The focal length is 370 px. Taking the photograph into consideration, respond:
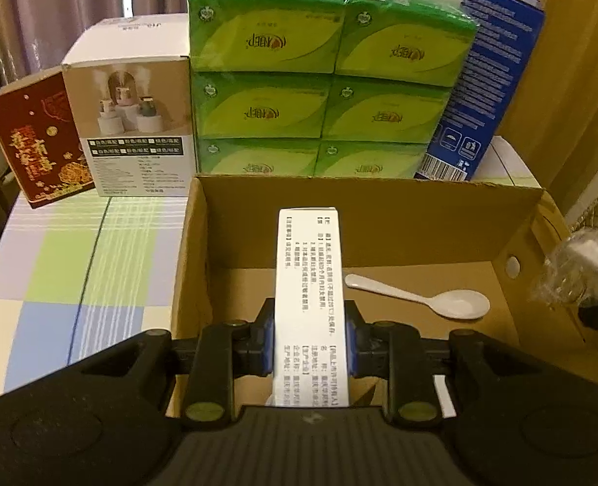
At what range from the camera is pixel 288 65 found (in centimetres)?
30.5

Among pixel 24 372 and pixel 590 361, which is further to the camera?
pixel 24 372

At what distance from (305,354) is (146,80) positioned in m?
0.29

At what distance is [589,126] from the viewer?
2.017 feet

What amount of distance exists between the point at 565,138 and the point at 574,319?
1.922 ft

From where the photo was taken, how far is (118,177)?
38.6 cm

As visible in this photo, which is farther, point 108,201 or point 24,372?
point 108,201

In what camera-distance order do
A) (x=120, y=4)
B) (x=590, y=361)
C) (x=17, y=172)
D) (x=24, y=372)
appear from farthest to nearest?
(x=120, y=4) > (x=17, y=172) > (x=24, y=372) > (x=590, y=361)

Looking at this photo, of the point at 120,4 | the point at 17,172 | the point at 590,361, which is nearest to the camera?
the point at 590,361

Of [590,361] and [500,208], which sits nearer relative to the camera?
[590,361]

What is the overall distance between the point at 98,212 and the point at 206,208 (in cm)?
20.3

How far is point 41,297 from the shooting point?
12.52 inches

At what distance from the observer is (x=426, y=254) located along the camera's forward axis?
1.238ft

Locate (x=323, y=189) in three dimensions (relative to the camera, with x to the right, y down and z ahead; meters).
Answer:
(0.019, -0.043, 0.288)

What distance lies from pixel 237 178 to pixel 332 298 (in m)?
0.16

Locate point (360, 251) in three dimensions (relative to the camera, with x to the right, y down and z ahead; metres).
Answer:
(0.061, 0.009, 0.363)

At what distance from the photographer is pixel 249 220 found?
1.017 ft

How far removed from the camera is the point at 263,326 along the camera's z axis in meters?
0.12

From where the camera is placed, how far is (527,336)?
1.096 feet

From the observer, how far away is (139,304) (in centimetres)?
33.6

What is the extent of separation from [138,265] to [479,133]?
1.376 feet

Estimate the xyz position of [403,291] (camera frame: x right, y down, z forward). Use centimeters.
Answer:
(10.9, 5.2, 37.0)

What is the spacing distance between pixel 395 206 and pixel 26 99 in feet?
1.24
